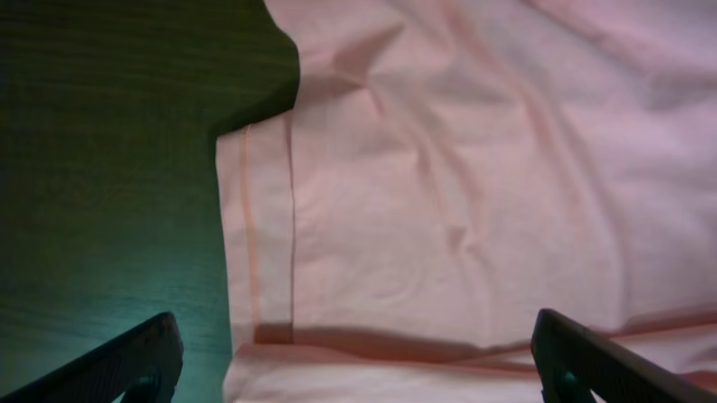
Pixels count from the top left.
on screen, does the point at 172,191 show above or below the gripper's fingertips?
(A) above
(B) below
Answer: A
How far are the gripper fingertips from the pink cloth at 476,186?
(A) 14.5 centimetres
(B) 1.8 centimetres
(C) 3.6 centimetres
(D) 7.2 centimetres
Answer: A
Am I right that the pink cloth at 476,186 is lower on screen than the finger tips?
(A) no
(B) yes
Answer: A
